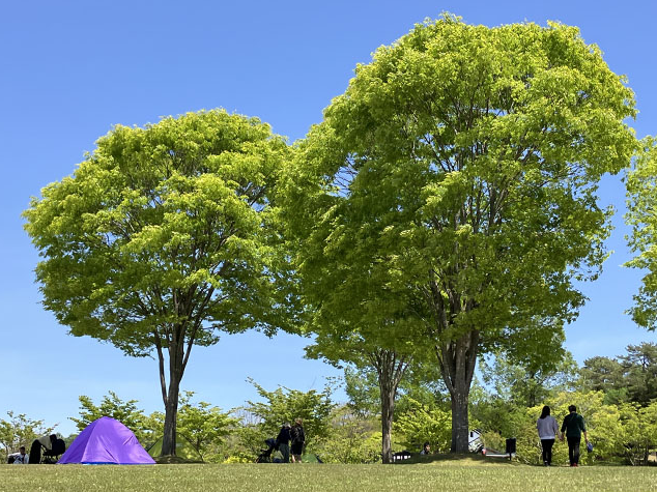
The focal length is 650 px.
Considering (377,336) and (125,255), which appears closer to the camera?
(377,336)

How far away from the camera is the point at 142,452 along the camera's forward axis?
26434mm

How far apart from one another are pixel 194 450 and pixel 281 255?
14691 mm

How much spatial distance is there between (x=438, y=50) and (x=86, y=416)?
130 ft

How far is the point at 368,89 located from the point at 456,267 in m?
7.36

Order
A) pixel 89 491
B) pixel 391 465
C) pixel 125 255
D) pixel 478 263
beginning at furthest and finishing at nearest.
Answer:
1. pixel 125 255
2. pixel 478 263
3. pixel 391 465
4. pixel 89 491

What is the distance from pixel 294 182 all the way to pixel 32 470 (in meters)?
15.3

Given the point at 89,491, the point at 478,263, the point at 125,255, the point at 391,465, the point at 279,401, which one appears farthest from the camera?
the point at 279,401

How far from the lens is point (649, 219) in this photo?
3265 centimetres

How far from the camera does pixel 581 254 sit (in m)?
23.4

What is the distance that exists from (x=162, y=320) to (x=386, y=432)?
1581 cm

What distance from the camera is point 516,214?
24.2 metres

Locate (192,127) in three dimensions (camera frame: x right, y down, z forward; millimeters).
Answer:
(-6933, -6008, 33025)

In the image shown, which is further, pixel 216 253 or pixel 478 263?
pixel 216 253

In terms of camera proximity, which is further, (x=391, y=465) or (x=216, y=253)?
(x=216, y=253)

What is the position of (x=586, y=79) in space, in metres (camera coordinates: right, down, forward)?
(9.05, -5.86, 22.85)

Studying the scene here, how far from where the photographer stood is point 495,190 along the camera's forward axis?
2414cm

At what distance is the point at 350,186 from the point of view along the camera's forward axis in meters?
25.4

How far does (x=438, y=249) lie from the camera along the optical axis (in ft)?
71.2

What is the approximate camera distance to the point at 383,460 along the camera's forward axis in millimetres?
36527

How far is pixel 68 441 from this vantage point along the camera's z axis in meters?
47.7

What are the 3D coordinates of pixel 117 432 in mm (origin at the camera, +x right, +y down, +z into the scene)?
(-8434, 7459, 25949)

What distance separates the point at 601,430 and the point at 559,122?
37.5 m
